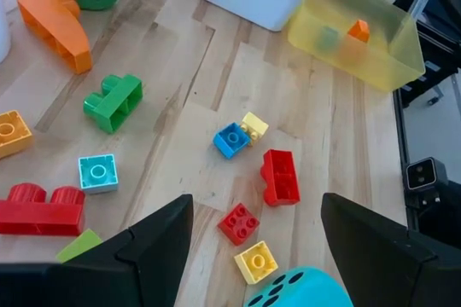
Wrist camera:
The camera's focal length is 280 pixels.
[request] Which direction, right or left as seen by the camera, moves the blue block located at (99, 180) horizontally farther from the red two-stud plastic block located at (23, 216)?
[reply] right
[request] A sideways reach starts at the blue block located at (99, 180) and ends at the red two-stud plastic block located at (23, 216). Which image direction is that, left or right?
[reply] left
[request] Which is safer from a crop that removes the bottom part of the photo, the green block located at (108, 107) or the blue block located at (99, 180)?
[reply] the green block
